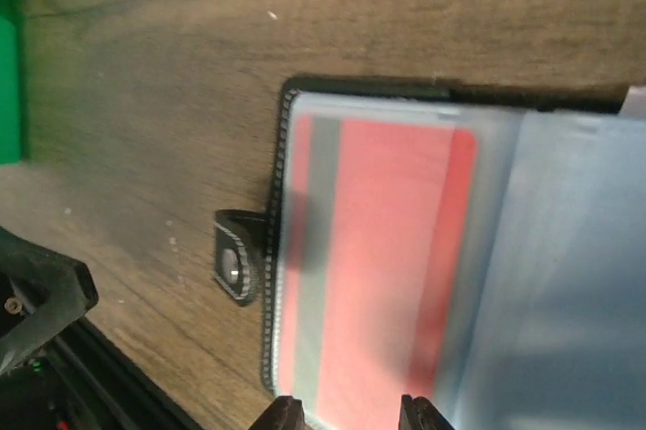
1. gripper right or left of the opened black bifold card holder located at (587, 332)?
left
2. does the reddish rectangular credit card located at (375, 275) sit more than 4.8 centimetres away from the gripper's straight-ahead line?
nope
